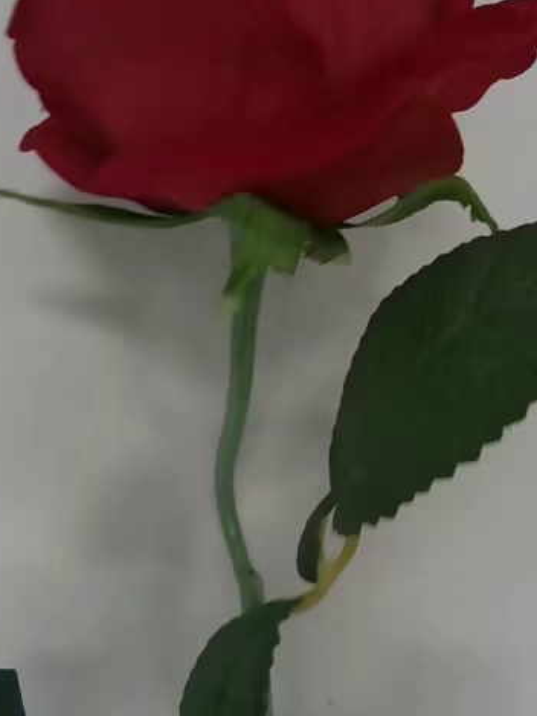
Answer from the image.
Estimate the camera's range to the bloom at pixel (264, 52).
~0.082 meters
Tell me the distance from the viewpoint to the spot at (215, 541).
~0.147 meters
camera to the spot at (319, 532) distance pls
~0.148 meters
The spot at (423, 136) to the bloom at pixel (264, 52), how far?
~0.025 meters
